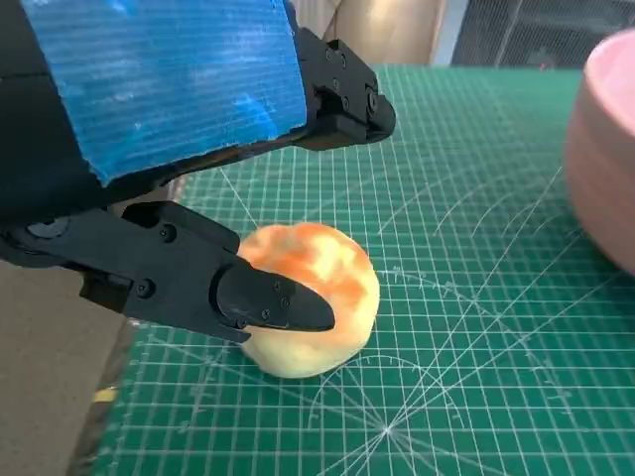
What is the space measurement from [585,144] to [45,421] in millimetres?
275

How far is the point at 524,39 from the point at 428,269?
2.753 feet

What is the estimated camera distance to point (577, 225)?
0.832 ft

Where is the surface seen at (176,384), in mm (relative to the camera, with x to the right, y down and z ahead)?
(-65, 67, 179)

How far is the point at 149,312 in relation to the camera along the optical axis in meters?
0.080

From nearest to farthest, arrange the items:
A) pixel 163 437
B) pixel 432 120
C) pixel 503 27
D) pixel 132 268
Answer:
pixel 132 268, pixel 163 437, pixel 432 120, pixel 503 27

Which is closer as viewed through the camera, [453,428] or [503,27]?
[453,428]

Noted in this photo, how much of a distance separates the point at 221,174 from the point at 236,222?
0.048 meters

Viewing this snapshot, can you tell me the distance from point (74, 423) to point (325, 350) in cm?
11.5

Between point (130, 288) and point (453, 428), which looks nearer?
point (130, 288)

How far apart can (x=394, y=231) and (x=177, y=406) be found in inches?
6.08

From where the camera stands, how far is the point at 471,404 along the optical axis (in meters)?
0.178

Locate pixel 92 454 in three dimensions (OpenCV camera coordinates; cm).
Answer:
(-9.2, 8.9, 15.9)

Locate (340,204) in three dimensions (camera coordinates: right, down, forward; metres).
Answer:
(0.016, -0.024, 0.258)

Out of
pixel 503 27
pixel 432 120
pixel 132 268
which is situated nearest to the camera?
pixel 132 268

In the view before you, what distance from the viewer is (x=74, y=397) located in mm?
173

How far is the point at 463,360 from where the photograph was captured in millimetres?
192

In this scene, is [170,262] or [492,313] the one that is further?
[492,313]

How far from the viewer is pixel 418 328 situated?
0.202 metres

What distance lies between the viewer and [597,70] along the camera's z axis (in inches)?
7.46

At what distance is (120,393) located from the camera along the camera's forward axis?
0.175 m

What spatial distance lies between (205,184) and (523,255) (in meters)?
0.208

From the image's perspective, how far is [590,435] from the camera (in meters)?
0.172
